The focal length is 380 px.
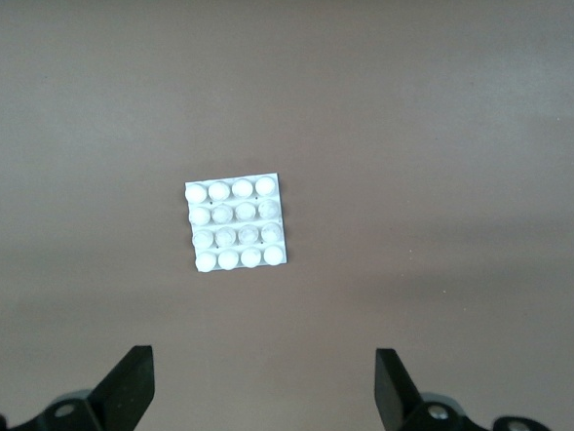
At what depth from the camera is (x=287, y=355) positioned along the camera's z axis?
22.10 inches

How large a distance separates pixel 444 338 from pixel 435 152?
27.3 centimetres

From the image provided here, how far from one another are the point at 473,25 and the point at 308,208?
0.321 metres

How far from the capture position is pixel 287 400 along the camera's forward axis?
1.878ft

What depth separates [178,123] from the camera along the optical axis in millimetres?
515

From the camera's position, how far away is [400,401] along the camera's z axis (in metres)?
0.118

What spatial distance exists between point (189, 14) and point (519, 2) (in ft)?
1.402

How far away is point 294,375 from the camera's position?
56.6 centimetres

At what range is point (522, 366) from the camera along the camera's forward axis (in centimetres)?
55.3

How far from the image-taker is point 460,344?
1.807ft

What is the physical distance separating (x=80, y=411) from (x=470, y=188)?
52.3 centimetres

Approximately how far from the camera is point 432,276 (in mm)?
536

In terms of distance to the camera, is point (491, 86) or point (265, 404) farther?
point (265, 404)

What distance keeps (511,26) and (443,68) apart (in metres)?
0.099

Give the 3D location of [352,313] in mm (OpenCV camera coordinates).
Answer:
(96, 143, 549)

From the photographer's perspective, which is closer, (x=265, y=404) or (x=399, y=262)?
(x=399, y=262)

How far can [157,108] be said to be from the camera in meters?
0.513

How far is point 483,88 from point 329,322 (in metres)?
0.386

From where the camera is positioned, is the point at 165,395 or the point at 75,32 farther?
the point at 165,395

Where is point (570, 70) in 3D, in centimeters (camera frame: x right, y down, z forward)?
(37.4, -19.1, 48.9)

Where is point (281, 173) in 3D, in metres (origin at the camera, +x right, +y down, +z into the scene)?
(-0.008, -0.058, 0.522)
